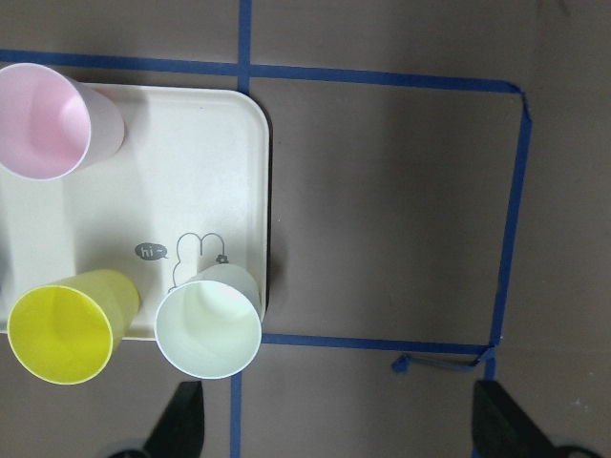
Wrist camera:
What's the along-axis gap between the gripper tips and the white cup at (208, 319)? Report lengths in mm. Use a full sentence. Counting only the direction the gripper points, the white cup at (208, 319) is ahead of the jaw tips by 233 mm.
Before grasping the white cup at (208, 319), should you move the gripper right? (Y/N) N
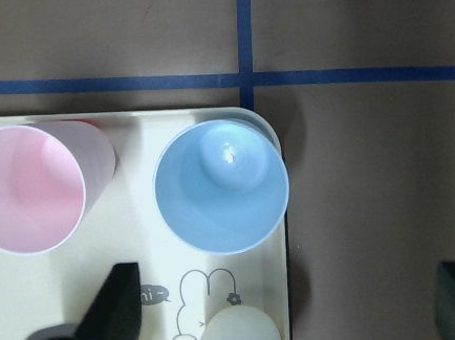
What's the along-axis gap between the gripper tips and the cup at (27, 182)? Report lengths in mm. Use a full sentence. Counting only the direction the gripper points, the cup at (27, 182) is ahead of the jaw tips by 169 mm.
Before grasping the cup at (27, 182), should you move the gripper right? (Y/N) N
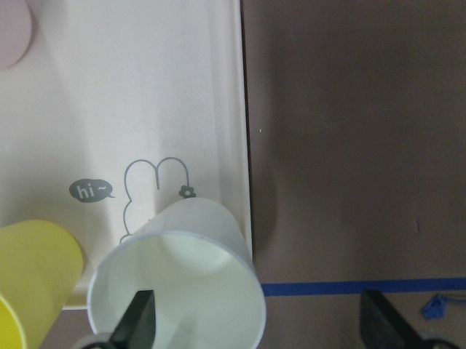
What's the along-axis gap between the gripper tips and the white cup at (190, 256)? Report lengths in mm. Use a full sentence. Counting only the direction the gripper points, the white cup at (190, 256) is ahead of the jaw tips by 68 mm.
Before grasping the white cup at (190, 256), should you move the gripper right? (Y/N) N
